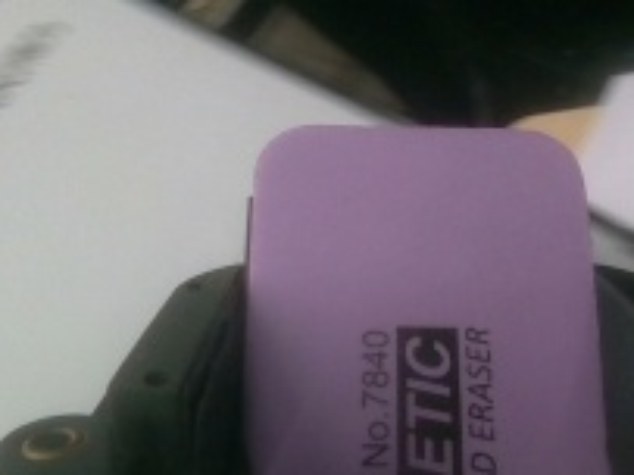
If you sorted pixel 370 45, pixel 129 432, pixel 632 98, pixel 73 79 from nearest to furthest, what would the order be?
pixel 129 432, pixel 73 79, pixel 632 98, pixel 370 45

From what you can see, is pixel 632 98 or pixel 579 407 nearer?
pixel 579 407

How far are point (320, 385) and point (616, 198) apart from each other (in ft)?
0.94

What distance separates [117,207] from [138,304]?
0.065ft

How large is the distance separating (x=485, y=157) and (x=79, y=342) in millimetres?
78

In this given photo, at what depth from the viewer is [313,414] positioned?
81 millimetres

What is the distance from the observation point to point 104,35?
5.70 inches

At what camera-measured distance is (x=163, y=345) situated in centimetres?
7.6

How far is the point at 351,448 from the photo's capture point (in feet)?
0.26

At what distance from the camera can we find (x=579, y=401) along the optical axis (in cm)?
8.1

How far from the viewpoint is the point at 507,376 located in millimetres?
82

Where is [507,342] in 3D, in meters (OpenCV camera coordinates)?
(0.024, 0.013, 0.084)

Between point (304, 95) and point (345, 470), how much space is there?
3.17 inches

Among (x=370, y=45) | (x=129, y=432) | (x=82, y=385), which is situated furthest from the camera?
(x=370, y=45)

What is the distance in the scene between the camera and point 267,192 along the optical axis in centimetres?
9.2

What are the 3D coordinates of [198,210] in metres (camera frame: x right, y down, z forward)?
(-0.022, -0.005, 0.129)

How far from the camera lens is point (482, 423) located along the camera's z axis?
80 millimetres

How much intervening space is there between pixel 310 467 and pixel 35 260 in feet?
0.24

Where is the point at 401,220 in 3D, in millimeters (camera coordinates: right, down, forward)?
(11, -2, 90)

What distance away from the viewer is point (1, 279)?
0.13m

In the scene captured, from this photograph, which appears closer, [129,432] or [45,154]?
[129,432]
